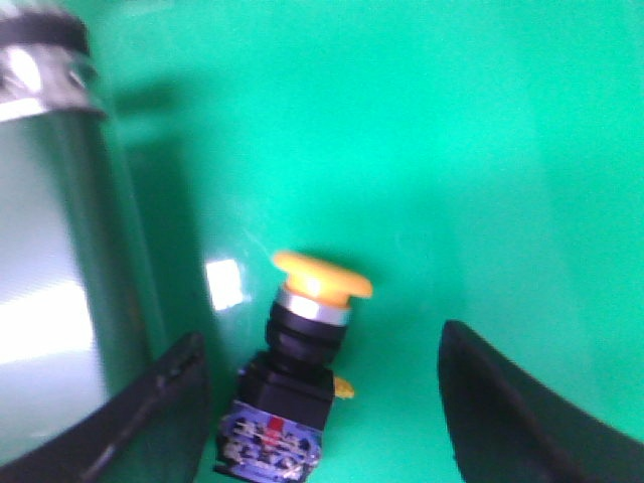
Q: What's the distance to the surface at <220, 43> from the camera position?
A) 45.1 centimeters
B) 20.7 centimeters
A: B
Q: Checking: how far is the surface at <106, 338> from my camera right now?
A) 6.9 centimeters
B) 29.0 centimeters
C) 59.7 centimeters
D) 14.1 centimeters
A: D
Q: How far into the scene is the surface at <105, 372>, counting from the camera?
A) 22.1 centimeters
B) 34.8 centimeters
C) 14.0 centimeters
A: C
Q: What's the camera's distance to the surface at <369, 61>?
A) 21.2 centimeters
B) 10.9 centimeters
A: A
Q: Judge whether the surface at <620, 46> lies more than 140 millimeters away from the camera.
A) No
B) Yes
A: B
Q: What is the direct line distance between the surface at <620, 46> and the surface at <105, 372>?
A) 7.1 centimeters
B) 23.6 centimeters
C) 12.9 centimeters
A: B
